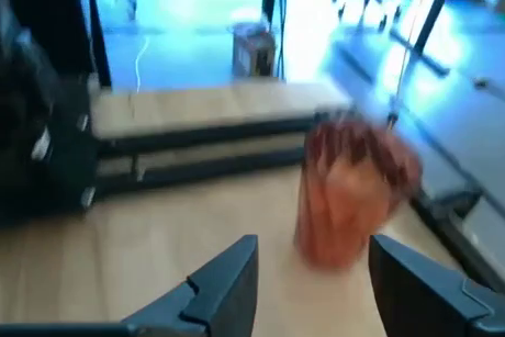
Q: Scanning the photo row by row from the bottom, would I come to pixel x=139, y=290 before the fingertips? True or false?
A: True.
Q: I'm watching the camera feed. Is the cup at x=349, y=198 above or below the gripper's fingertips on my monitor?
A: Above.
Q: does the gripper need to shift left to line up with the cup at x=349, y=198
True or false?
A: False.
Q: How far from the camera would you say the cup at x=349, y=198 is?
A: 10.3 in.
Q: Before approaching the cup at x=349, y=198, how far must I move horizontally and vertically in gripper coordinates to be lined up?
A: Right 1.5 in, down 1.7 in.
